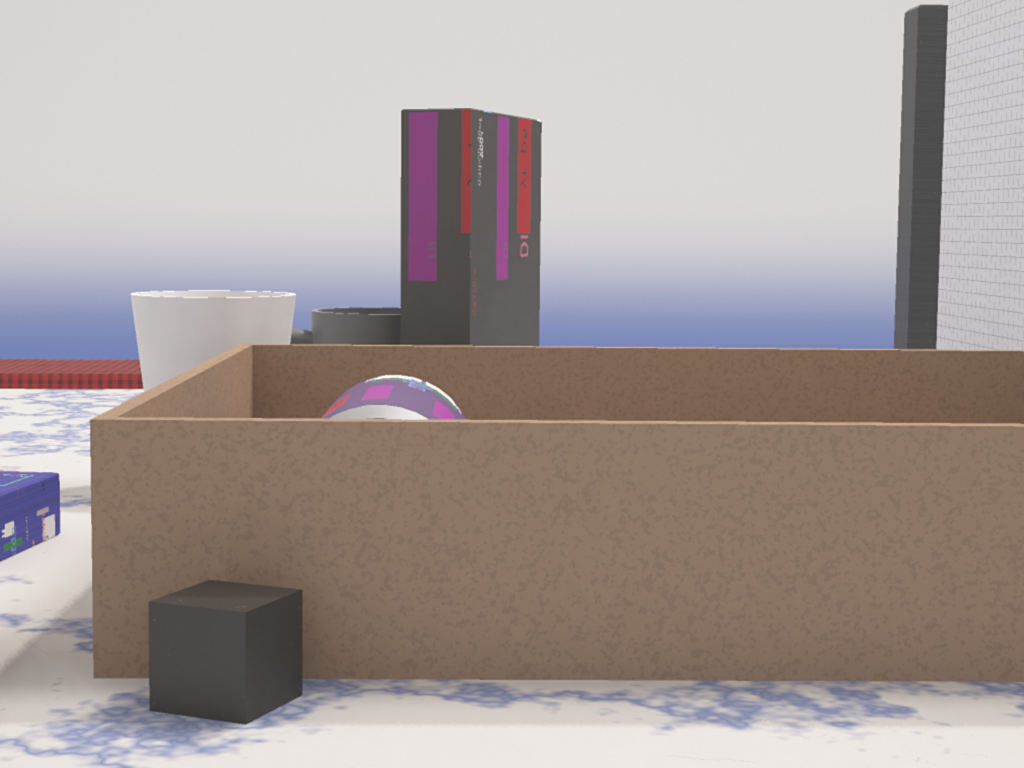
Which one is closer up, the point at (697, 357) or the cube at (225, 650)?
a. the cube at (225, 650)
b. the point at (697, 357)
a
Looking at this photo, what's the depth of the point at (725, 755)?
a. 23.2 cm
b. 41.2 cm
b
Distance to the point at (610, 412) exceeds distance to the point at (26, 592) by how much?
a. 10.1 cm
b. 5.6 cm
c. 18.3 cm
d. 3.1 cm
c
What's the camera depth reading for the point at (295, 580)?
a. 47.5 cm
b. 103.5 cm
a
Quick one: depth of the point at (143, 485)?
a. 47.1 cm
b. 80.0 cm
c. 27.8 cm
a
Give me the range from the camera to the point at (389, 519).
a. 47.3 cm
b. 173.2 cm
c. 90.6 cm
a
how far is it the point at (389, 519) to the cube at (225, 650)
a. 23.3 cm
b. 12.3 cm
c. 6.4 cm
c
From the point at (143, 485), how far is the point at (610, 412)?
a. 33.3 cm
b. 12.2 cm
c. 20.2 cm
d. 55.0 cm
a
